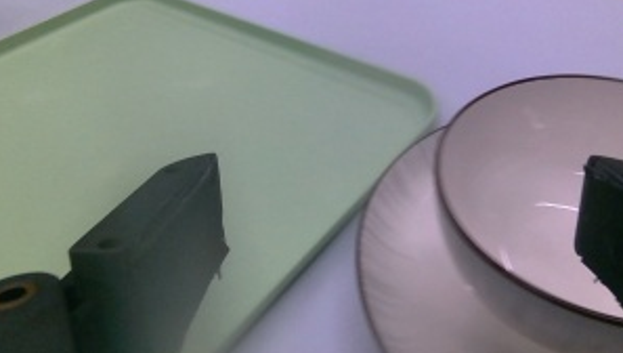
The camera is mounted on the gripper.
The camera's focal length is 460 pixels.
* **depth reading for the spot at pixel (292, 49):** 35.8cm
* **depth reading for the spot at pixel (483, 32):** 35.3cm
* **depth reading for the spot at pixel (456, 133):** 17.1cm
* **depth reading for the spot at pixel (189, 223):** 8.2cm
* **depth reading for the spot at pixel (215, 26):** 41.0cm
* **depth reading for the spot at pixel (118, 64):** 38.7cm
